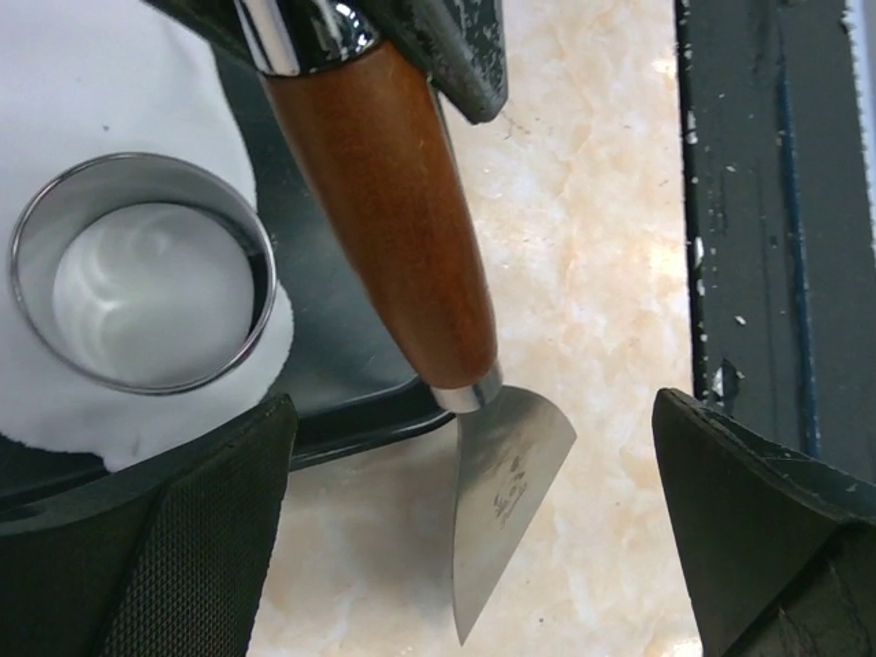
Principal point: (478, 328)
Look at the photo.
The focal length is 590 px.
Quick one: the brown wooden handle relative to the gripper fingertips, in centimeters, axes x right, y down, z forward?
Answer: (-1.7, -5.0, -6.4)
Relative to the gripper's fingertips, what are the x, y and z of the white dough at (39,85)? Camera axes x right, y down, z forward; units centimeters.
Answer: (-14.5, -9.9, 4.4)
